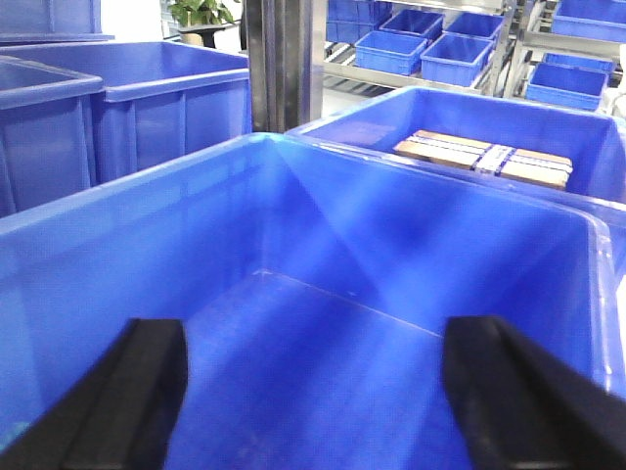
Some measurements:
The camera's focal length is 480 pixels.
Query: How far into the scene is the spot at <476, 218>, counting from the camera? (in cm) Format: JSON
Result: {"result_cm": 41.7}
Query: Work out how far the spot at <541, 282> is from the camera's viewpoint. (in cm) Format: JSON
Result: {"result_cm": 40.7}
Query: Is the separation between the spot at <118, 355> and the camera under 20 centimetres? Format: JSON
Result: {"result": true}
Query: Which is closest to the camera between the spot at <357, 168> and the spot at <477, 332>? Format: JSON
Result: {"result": "spot at <477, 332>"}
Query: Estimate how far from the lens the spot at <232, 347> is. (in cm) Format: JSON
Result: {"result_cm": 43.8}
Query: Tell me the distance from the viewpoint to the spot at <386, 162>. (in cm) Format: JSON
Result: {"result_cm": 44.5}
